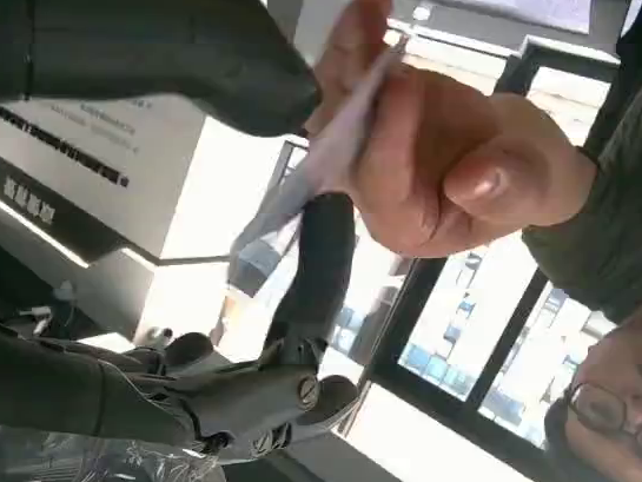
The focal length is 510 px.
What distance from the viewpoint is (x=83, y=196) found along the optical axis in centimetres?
336.8

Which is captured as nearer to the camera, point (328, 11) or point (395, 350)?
point (328, 11)

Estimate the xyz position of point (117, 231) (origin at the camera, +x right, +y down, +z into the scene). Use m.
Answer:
(-1.347, -0.063, 3.244)

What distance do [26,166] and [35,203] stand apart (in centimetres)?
28.6

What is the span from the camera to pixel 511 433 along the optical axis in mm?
3246

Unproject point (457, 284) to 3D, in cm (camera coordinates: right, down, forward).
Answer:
(87.2, 28.5, 340.6)

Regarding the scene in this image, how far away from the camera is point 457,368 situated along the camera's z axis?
337.8 cm

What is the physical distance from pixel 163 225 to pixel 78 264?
2.509 ft

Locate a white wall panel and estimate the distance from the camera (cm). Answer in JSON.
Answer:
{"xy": [85, 144], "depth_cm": 335.7}

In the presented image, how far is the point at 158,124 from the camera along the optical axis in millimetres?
3145

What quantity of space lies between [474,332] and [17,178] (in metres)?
3.424

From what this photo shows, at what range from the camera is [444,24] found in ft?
10.511

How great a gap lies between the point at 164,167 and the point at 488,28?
2.106 m

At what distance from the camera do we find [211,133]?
311.9 cm

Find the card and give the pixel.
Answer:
[323, 162]

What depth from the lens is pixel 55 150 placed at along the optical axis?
345.7 cm

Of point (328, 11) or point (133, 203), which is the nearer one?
point (328, 11)

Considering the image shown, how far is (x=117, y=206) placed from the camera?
3252 mm
